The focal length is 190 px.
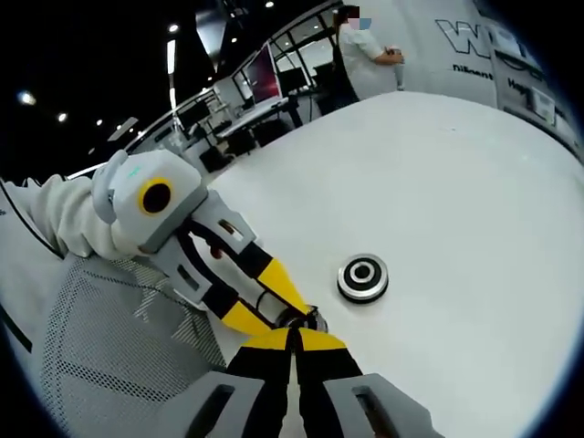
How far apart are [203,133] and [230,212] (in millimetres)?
3091

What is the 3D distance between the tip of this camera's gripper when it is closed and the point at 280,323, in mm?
27

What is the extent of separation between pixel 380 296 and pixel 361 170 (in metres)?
0.210

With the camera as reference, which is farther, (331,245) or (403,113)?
(403,113)

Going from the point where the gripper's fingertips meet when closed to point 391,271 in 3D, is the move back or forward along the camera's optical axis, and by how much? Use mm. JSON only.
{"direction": "forward", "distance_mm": 31}

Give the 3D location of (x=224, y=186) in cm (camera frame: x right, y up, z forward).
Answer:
(-17.5, 11.3, 44.8)

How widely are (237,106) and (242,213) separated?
4.169 meters

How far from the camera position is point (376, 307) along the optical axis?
14.0 cm

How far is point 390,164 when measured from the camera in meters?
0.267

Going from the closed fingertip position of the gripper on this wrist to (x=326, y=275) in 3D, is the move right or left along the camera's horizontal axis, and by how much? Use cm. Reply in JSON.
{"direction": "right", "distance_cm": 2.6}

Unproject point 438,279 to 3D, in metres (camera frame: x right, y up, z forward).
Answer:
(0.125, -0.041, 0.131)

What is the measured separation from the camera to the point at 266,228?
0.265 meters

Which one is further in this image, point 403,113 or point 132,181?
point 403,113

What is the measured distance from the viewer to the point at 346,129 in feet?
1.449

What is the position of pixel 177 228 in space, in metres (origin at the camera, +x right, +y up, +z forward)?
(-0.100, 0.003, 0.143)

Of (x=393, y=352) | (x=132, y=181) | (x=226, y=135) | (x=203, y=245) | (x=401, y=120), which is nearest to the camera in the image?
(x=132, y=181)

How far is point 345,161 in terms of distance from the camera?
32.0 cm

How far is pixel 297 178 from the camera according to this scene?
333 millimetres

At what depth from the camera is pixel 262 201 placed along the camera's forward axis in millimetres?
323

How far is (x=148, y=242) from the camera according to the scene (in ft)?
0.388

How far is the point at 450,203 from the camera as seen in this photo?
17.4 centimetres

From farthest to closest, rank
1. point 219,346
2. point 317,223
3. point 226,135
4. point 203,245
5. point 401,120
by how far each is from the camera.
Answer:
point 226,135 > point 401,120 > point 203,245 > point 317,223 > point 219,346

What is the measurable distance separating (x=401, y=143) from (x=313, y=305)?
333 mm

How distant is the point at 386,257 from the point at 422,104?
2.188ft

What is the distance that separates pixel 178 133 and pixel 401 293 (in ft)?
13.968

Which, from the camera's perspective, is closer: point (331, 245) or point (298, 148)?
point (331, 245)

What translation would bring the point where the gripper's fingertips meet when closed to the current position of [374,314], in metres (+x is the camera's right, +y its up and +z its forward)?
(0.061, -0.005, 0.012)
